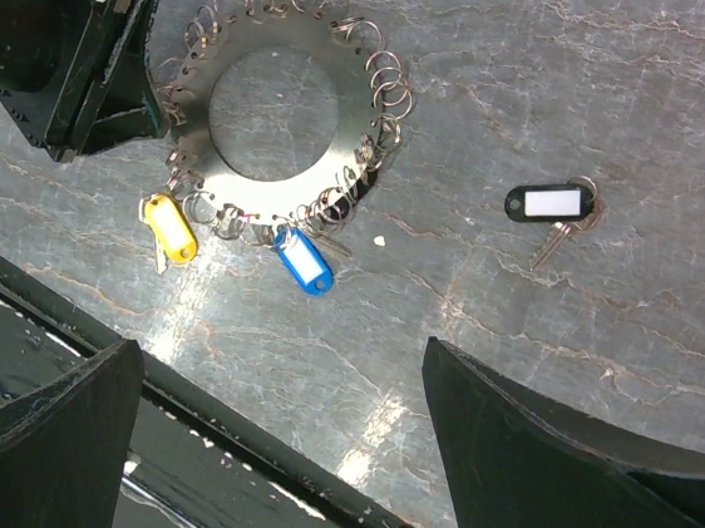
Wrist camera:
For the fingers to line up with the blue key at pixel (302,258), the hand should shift 12 mm to the right.
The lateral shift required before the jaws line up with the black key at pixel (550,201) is 156 mm to the right.
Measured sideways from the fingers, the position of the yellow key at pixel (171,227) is 76 mm to the left.
